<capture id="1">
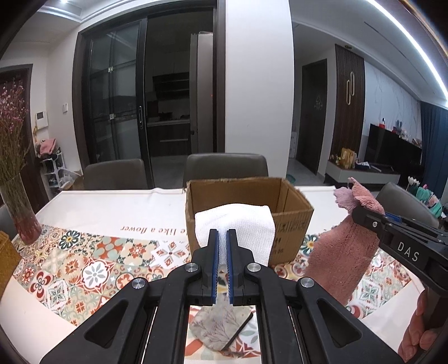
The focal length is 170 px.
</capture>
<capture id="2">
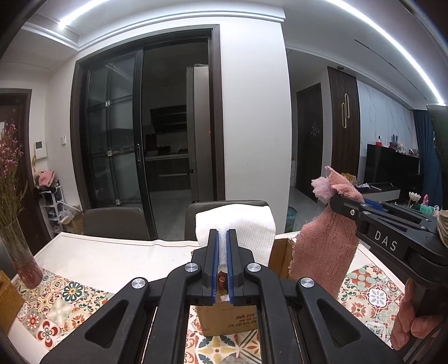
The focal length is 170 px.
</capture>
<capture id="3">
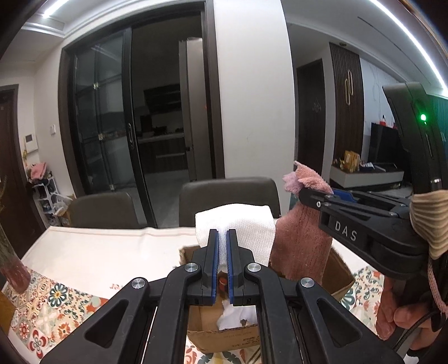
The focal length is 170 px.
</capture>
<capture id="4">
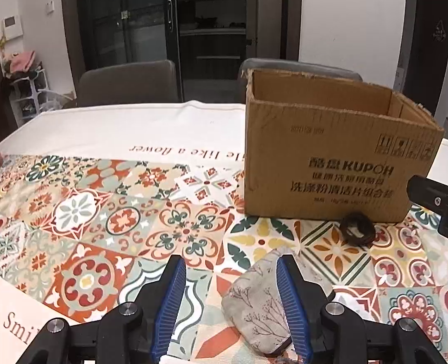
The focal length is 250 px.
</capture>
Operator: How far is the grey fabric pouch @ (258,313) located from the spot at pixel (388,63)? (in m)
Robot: 1.511
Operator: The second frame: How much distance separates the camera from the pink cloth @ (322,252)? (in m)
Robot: 0.180
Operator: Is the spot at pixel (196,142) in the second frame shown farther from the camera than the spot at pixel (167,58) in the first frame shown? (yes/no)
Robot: No
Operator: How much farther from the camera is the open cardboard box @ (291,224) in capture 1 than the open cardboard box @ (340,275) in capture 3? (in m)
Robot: 0.098
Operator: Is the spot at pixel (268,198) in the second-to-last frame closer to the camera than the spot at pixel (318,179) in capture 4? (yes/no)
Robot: No
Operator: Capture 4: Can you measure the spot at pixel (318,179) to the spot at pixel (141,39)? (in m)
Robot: 1.656
